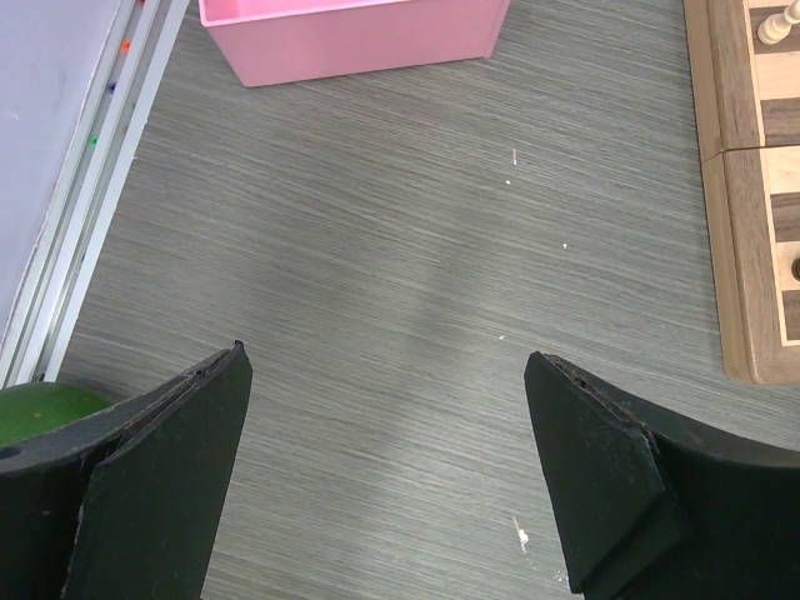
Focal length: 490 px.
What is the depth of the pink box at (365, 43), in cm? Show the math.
Actual span ≈ 16.7 cm
Edge pixels: (216, 43), (494, 43)
Apparent span = 494 - 216 = 278 px
Distance = focal length × actual span / apparent span = 490 × 16.7 / 278 = 29.4 cm
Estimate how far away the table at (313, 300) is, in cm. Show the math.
Actual span ≈ 41.0 cm
Edge pixels: (86, 300), (714, 300)
Apparent span = 714 - 86 = 628 px
Distance = focal length × actual span / apparent span = 490 × 41.0 / 628 = 32.0 cm
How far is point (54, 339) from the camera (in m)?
0.33
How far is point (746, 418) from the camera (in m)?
0.31
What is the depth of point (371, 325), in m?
0.32
